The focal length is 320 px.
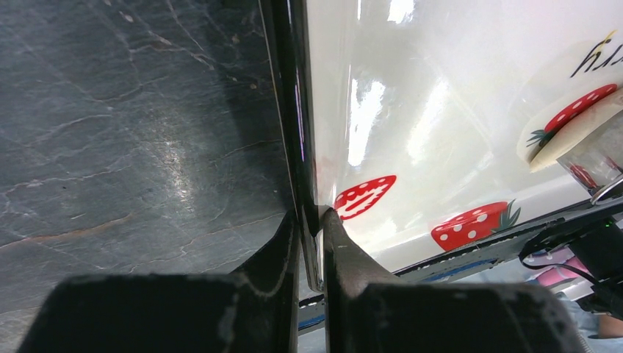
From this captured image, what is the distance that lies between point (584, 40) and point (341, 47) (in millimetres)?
98

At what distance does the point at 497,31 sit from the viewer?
3.88 inches

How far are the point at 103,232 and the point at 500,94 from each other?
16.2 centimetres

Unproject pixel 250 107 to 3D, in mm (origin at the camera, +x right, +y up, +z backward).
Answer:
(-20, 21, -94)

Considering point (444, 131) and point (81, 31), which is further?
point (444, 131)

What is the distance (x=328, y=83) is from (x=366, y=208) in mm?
88

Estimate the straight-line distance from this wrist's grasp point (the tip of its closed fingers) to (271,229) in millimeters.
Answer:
23

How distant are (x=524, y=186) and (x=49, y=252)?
26.7cm

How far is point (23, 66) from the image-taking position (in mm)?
66

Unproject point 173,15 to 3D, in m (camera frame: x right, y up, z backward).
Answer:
(-0.031, 0.035, -0.068)

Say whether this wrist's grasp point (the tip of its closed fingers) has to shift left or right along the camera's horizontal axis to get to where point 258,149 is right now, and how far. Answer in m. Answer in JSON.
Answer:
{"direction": "left", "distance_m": 0.018}

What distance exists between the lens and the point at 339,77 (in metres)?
0.09

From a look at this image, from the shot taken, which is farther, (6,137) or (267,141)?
(267,141)

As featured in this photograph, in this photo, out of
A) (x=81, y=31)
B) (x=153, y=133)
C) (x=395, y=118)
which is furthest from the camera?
(x=395, y=118)

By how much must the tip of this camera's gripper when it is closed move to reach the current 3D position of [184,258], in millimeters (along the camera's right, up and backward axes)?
(-62, -20, -3)

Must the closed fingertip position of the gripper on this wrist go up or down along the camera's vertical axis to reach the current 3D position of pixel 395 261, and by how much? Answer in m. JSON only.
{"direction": "down", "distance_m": 0.048}

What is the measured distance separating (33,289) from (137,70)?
0.389 ft

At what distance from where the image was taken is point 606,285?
395mm

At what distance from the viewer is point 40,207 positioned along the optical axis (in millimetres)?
97

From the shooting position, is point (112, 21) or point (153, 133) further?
point (153, 133)

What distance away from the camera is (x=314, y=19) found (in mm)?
76

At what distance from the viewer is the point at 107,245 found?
0.408 feet

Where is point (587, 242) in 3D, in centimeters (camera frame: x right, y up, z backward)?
(35.9, -8.5, -41.9)

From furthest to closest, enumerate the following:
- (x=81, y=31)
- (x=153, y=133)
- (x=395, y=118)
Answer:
1. (x=395, y=118)
2. (x=153, y=133)
3. (x=81, y=31)

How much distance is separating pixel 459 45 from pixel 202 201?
0.342ft

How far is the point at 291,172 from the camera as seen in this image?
0.369 ft

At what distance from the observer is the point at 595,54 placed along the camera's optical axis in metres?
0.12
